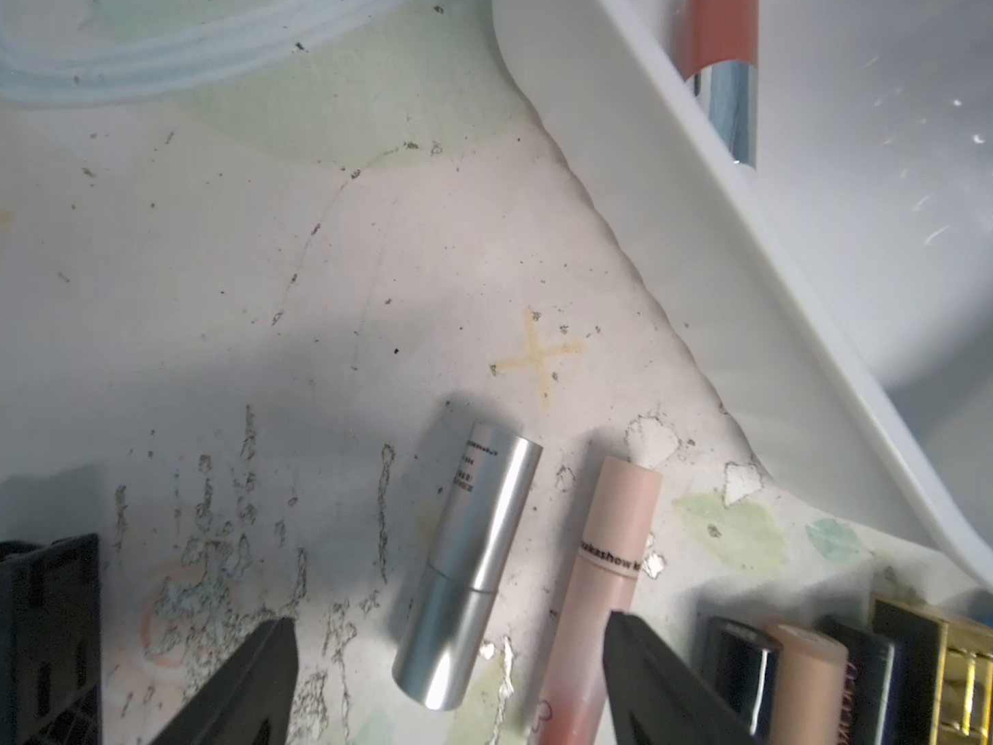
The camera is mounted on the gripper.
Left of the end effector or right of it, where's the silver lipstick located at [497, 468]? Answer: Right.
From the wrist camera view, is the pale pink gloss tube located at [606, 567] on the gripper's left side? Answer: No.
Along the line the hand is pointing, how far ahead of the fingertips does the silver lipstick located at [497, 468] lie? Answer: ~4.5 centimeters.
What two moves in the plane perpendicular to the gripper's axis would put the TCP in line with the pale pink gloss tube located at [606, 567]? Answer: 4.8 centimeters to the right / 2.7 centimeters down.
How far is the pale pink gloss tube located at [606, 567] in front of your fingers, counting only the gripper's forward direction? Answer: ~3.6 centimeters.
